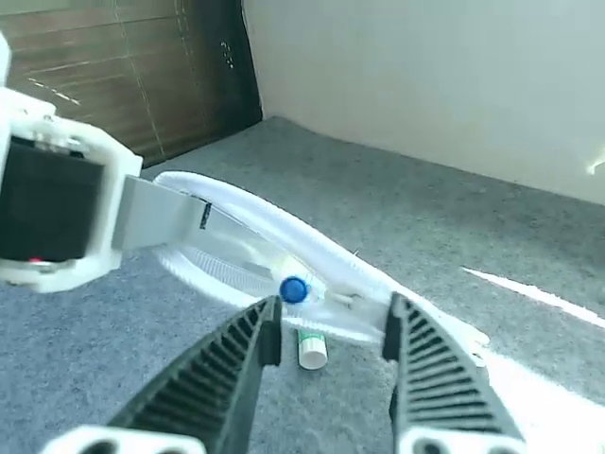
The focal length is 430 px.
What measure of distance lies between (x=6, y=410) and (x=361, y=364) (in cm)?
25.8

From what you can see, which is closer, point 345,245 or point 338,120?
point 345,245

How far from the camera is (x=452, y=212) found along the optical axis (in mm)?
445

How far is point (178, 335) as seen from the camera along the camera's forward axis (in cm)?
34.6

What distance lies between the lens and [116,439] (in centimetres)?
6.9

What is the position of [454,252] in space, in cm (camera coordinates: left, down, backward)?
(-12.9, 2.3, -39.0)

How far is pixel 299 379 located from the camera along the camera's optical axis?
29.6cm

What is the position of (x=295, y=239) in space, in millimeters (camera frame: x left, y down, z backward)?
(7, 5, -174)

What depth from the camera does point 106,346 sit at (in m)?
0.346

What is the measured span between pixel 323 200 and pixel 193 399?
42.0cm

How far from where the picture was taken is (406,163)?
552 millimetres

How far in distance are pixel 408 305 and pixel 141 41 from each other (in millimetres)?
631

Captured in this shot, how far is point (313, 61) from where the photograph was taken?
61.8 centimetres

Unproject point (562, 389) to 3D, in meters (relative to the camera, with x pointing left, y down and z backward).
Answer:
(-0.156, 0.101, -0.266)

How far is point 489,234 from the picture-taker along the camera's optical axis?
1.332 ft

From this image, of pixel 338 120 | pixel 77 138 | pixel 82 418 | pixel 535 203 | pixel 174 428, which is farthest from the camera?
pixel 338 120

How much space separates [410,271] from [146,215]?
0.275m

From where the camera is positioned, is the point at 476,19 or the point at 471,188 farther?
the point at 471,188

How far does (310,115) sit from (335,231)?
299 millimetres

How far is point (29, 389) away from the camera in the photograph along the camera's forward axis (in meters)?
0.318

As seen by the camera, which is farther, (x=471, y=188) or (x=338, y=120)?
(x=338, y=120)

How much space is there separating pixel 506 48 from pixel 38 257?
0.442 meters

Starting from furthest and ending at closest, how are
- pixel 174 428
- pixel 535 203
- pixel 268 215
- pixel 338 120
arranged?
pixel 338 120 > pixel 535 203 > pixel 268 215 > pixel 174 428
